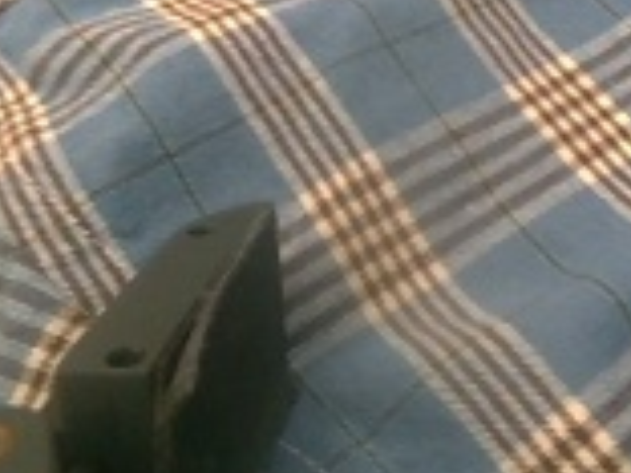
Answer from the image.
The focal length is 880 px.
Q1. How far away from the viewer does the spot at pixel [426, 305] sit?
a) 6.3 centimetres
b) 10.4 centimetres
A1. b

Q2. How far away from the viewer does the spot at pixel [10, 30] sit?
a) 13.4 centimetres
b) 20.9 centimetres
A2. a

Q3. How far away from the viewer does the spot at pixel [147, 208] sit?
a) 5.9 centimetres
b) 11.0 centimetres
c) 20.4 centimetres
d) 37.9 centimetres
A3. b

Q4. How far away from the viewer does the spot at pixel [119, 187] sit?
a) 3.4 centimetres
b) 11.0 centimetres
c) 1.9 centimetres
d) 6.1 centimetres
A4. b

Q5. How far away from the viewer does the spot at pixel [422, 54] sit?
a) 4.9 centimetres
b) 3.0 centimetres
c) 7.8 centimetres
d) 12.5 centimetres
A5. d

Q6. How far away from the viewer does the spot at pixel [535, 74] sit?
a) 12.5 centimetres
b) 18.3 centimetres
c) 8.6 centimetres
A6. a

